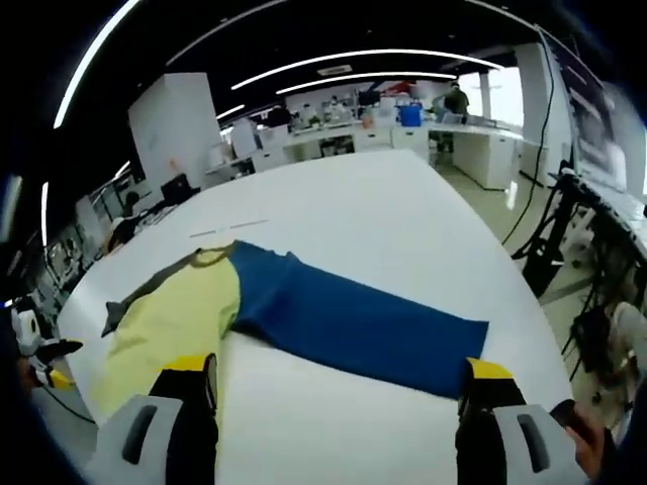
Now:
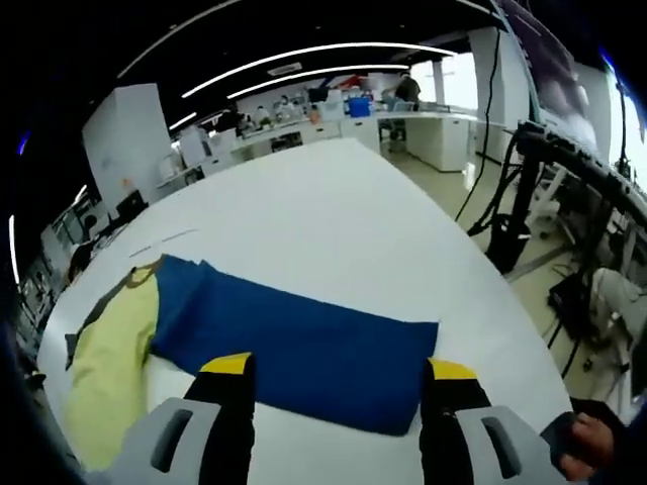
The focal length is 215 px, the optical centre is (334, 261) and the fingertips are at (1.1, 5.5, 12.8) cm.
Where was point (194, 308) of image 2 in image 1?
[284, 294]
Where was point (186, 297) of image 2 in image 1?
[273, 284]
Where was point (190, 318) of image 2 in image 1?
[280, 302]
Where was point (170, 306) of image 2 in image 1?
[253, 290]
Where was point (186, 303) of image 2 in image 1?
[275, 289]
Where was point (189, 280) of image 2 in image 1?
[273, 268]
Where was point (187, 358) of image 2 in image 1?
[277, 337]
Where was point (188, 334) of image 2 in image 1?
[277, 316]
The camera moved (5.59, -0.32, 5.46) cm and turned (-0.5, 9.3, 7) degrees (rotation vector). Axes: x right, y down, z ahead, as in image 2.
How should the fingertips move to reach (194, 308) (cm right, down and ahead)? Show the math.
Same point in image 1: (284, 294)
Lens distortion: too large to triangulate
Depth by eye ≈ 19.9 cm
Right of the camera ≈ -15.6 cm
Down from the camera ≈ 5.3 cm
Offset = (right, down, depth) - fingertips = (-15.6, 5.3, 19.9) - (1.1, 5.5, 12.8) = (-16.7, -0.2, 7.1) cm
Between the fingers? no
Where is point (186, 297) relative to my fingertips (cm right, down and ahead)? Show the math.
Same point in image 1: (273, 284)
Lens distortion: too large to triangulate
Depth by eye ≈ 21.3 cm
Right of the camera ≈ -17.9 cm
Down from the camera ≈ 4.4 cm
Offset = (right, down, depth) - fingertips = (-17.9, 4.4, 21.3) - (1.1, 5.5, 12.8) = (-19.0, -1.1, 8.5) cm
Between the fingers? no
